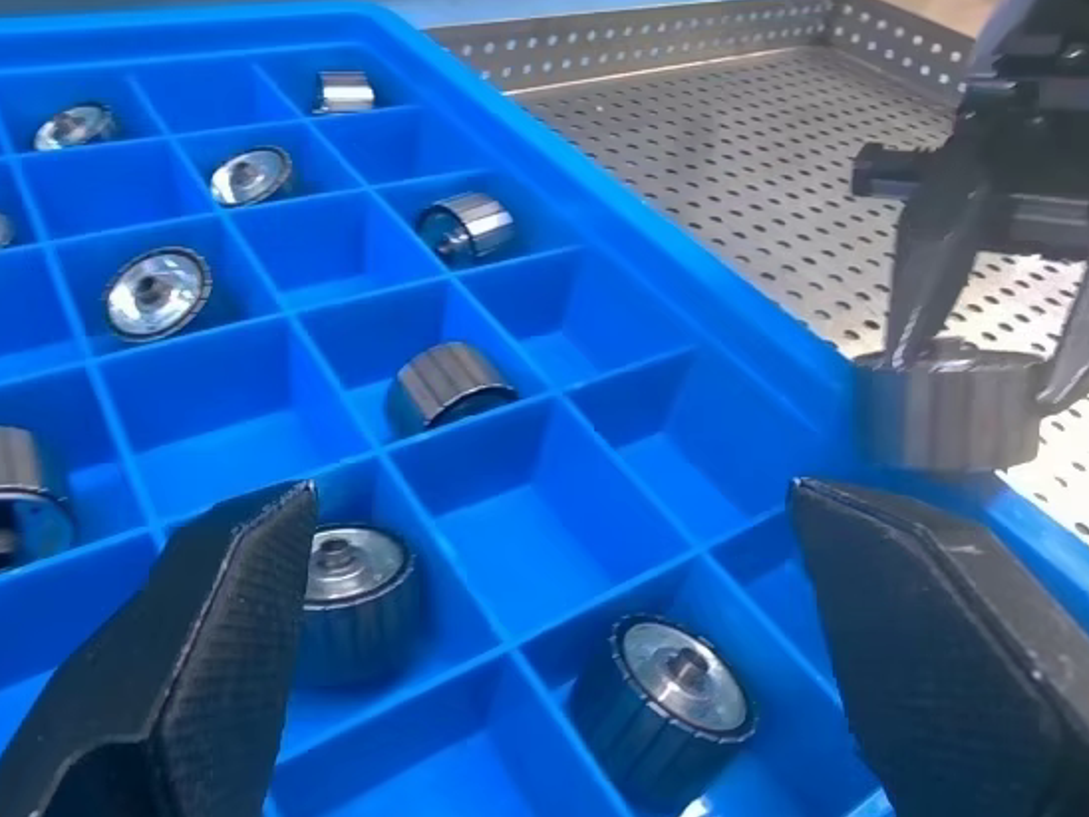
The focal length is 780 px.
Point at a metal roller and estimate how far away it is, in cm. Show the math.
Location: (662, 714)
Endpoints: (593, 653), (720, 768)
Size in the image = √((720 - 593)² + (768 - 653)²) = 171 px
Physical size ≈ 3.5 cm
Distance = focal length × physical size / size in the image = 780 × 3.5 / 171 = 16.0 cm
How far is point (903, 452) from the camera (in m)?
0.180
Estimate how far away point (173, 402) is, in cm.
21.9
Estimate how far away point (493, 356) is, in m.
0.238
